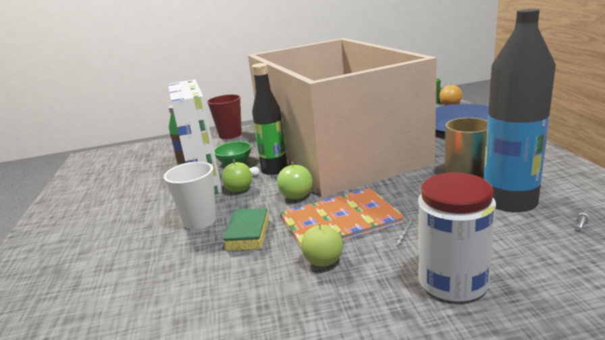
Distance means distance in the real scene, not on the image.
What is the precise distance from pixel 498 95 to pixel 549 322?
33.2 cm

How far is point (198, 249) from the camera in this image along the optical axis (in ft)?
2.431

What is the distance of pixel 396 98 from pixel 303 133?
18.5 centimetres

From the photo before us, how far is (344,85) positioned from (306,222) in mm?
249

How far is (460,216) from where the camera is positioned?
1.690 feet

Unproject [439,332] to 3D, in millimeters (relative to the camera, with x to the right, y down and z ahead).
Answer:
(160, 189, 527)

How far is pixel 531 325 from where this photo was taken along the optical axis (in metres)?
0.522

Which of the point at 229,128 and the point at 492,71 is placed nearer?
the point at 492,71

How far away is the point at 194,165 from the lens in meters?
0.823

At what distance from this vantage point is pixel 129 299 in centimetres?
64.1

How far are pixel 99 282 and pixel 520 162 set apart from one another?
67.2 cm

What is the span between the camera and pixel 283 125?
3.183ft

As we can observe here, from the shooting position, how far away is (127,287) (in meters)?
0.667

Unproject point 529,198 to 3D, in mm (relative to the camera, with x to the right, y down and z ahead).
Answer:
(366, 46, 731)

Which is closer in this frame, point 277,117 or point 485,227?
point 485,227

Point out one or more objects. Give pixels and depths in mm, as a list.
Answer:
- bolt (581,220): 682 mm
- mug (466,146): 805 mm
- cup (226,115): 1178 mm

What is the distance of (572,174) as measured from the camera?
2.748 ft

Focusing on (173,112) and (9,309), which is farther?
(173,112)
